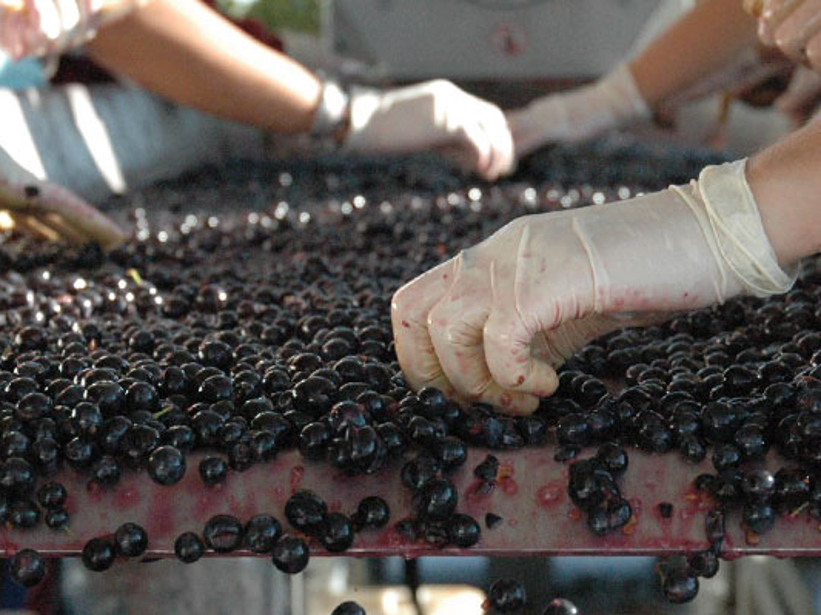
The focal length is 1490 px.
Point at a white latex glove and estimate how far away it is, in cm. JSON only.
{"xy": [579, 287], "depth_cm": 68.7}
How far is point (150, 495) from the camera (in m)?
0.636
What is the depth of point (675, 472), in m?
0.637
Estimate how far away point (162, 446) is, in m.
0.634
